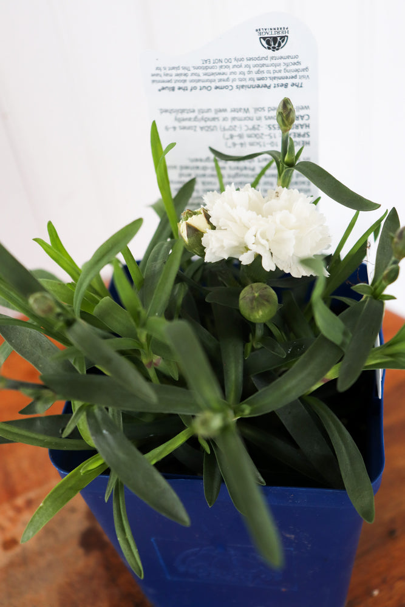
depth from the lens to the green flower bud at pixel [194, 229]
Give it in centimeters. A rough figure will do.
30 centimeters.
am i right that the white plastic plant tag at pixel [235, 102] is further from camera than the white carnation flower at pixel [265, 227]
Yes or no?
Yes.
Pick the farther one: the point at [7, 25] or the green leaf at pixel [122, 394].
The point at [7, 25].
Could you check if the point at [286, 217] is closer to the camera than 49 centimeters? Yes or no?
Yes.
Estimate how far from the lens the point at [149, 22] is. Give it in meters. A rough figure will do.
0.38 meters.
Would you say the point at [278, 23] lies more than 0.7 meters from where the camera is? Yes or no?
No.
